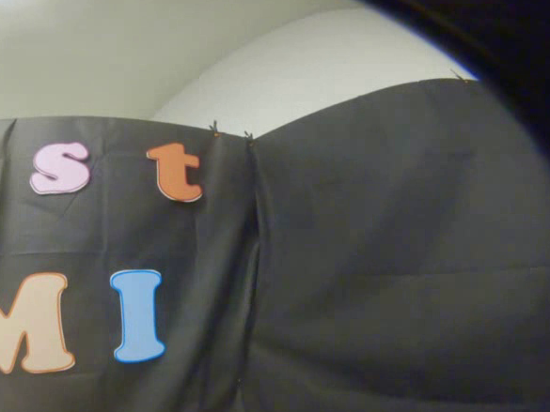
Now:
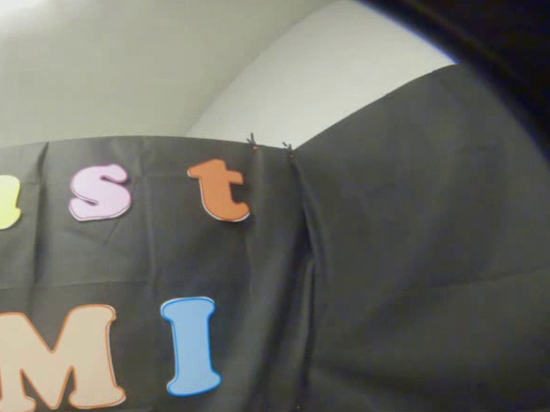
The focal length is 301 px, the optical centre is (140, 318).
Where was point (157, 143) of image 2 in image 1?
[121, 124]
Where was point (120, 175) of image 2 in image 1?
[82, 152]
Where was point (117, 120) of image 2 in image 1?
[85, 98]
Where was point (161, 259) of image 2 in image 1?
[113, 233]
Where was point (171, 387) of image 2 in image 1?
[118, 354]
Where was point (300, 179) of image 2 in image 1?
[256, 167]
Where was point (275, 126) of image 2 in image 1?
[239, 116]
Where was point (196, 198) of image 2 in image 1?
[152, 178]
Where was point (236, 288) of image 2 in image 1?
[183, 263]
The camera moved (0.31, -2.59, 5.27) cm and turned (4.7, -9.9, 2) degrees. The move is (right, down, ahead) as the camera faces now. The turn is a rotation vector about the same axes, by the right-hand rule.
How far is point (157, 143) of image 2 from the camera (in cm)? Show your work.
Match in image 1: (121, 124)
Lens distortion: too large to triangulate
Estimated depth ≈ 94.1 cm
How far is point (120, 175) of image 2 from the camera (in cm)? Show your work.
Match in image 1: (82, 152)
Lens distortion: too large to triangulate
Estimated depth ≈ 90.1 cm
